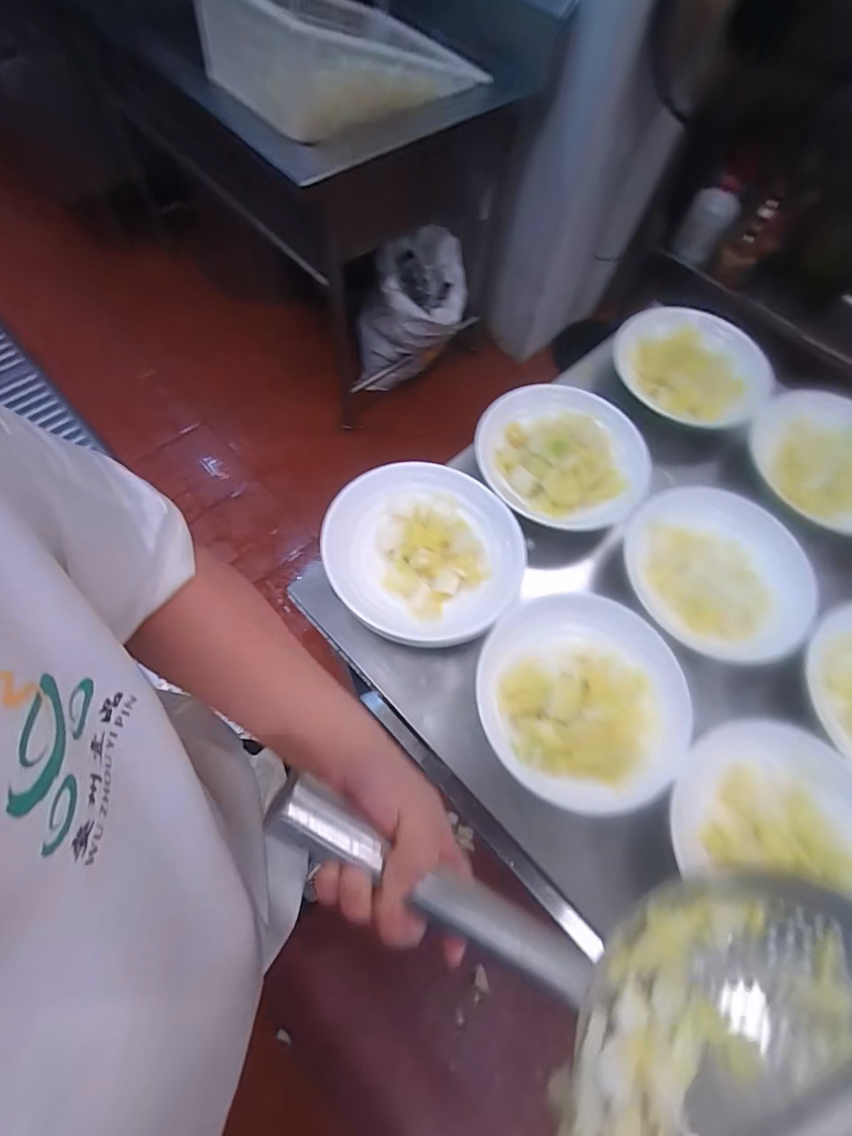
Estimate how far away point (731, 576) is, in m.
0.578
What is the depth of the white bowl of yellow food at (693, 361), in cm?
72.7
